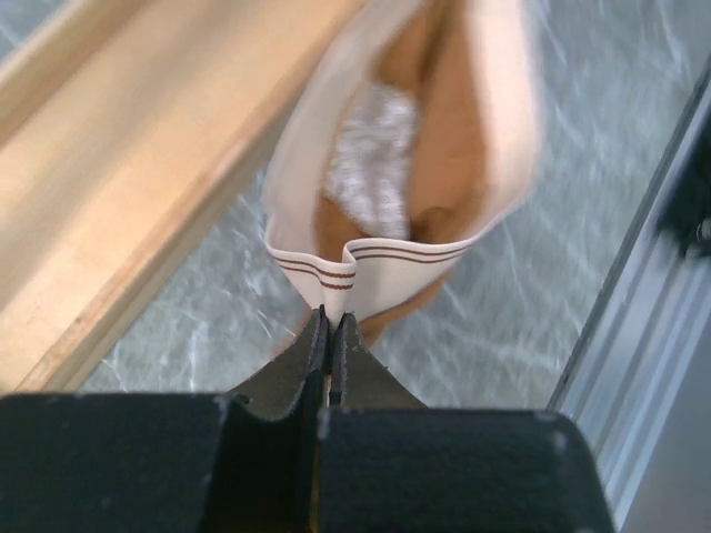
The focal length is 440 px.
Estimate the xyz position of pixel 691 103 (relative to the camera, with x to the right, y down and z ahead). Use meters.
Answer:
(0.368, -0.180, 0.468)

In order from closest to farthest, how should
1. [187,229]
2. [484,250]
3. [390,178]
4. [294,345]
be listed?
1. [294,345]
2. [390,178]
3. [187,229]
4. [484,250]

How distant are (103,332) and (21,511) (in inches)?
15.35

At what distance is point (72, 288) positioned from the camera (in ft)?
1.317

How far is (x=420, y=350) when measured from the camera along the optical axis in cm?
40.2

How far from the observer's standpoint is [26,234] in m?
0.412

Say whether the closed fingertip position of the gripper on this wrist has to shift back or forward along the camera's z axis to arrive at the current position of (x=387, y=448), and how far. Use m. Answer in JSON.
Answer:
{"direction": "back", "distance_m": 0.118}

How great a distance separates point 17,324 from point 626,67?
67.4 centimetres

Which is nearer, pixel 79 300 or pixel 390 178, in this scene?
pixel 390 178

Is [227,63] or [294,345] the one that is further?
[227,63]

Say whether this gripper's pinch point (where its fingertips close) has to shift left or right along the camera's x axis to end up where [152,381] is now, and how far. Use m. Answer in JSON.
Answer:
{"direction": "left", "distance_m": 0.176}

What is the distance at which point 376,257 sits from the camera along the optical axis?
0.160 meters

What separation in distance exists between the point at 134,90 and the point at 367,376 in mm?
475

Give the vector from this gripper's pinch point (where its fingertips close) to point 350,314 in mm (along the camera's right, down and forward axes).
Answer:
(5, -3, -11)

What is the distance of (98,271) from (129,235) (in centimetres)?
4.3

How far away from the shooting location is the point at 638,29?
48.9 cm

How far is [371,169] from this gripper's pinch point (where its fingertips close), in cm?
12.3

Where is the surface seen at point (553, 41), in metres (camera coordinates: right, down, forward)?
(0.224, -0.255, 0.482)

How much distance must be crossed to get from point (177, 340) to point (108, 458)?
0.398m

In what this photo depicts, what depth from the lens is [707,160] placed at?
443mm

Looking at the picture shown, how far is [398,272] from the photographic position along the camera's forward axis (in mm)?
169

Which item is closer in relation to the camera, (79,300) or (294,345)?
(294,345)

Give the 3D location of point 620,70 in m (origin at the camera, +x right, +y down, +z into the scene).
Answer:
(0.295, -0.220, 0.476)

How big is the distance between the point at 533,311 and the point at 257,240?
274 millimetres

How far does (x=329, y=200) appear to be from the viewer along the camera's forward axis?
0.769 ft

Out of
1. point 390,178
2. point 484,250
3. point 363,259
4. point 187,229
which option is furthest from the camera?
point 484,250

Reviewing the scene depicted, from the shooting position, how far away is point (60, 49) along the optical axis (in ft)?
1.367
